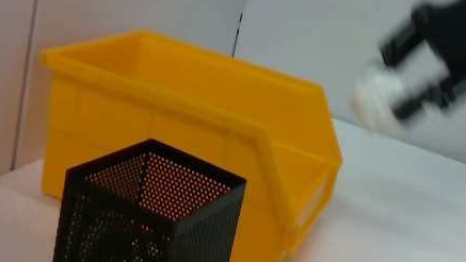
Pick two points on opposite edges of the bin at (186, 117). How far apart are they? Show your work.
Real size ≈ 24.0 cm
Opposite edges: (48, 105), (331, 194)
Size in the image = √((331 − 48)² + (194 − 105)²) = 297 px
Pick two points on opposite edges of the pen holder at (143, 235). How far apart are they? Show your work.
Real size ≈ 9.5 cm
Opposite edges: (58, 218), (232, 244)
Size in the image = √((232 − 58)² + (244 − 218)²) = 176 px
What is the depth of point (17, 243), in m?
0.453
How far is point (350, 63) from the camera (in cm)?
87.9
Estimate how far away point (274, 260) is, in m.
0.503
